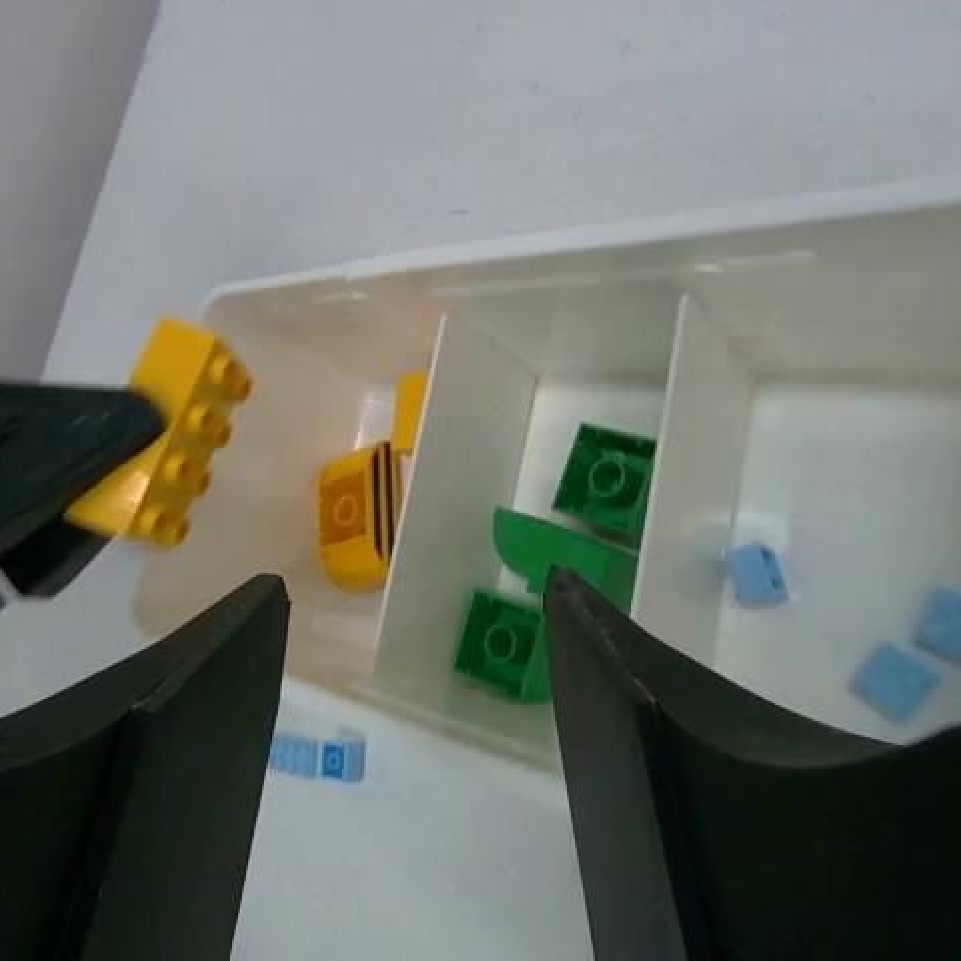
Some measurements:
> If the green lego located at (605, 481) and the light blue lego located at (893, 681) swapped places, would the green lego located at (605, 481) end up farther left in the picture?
No.
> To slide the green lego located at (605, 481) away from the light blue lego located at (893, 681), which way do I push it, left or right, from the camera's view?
Left.
